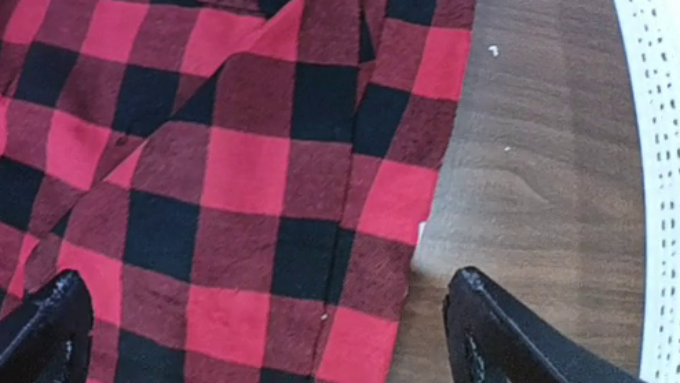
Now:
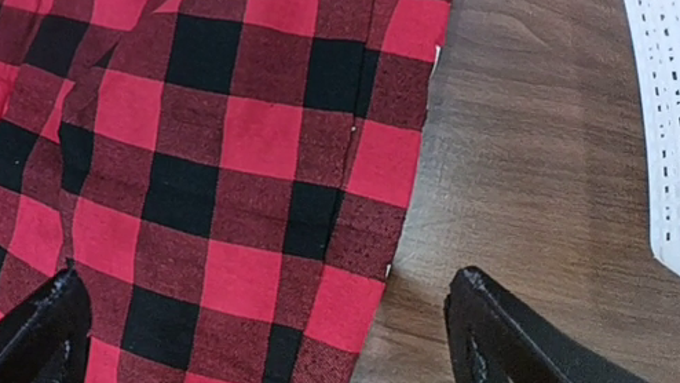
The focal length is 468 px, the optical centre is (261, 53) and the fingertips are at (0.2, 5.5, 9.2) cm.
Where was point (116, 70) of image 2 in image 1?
[72, 244]
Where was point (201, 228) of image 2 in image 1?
out of view
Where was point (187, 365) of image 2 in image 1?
out of view
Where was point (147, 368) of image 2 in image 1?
out of view
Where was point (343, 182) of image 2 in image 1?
[313, 369]
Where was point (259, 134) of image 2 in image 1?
[224, 320]
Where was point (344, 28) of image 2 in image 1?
[316, 204]
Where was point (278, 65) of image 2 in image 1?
[242, 251]
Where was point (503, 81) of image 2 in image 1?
[494, 251]
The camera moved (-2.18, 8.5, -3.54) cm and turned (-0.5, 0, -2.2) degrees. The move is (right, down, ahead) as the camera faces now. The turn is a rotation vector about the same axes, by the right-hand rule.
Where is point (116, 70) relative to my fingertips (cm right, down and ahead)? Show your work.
Match in image 1: (72, 244)
Lens distortion: too large to triangulate
Depth ≈ 25.6 cm
Right of the camera ≈ -8.2 cm
Down from the camera ≈ 1.0 cm
Offset = (right, down, depth) - fingertips = (-8.2, 1.0, 25.6) - (0.2, 5.5, 9.2) = (-8.4, -4.5, 16.4) cm
Would the fingertips close on that exact spot? no
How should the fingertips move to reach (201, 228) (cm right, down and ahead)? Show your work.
Match in image 1: out of view, so can't triangulate
Depth ≈ 22.8 cm
Right of the camera ≈ -3.1 cm
Down from the camera ≈ 9.0 cm
Offset = (right, down, depth) - fingertips = (-3.1, 9.0, 22.8) - (0.2, 5.5, 9.2) = (-3.3, 3.5, 13.6) cm
Would the fingertips close on that exact spot? no
